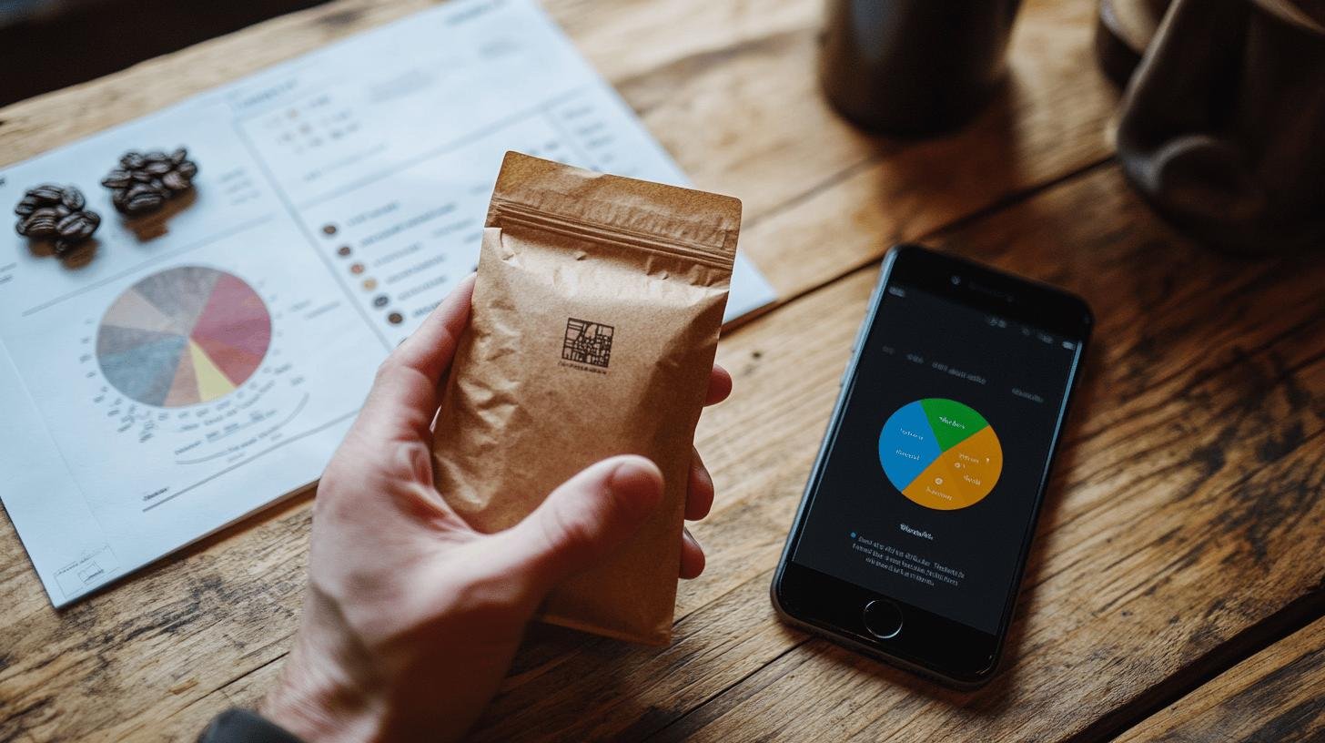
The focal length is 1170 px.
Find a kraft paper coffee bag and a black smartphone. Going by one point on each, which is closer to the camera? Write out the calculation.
Kraft paper coffee bag: pixel (589, 368), depth ~ 32.3 cm
Black smartphone: pixel (935, 464), depth ~ 36.9 cm
Compare the depths: 32.3 < 36.9
Answer: kraft paper coffee bag
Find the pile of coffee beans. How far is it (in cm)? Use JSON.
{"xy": [148, 179], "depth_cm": 41.6}
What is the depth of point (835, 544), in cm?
36.0
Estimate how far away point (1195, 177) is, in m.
0.415
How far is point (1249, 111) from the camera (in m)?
0.399
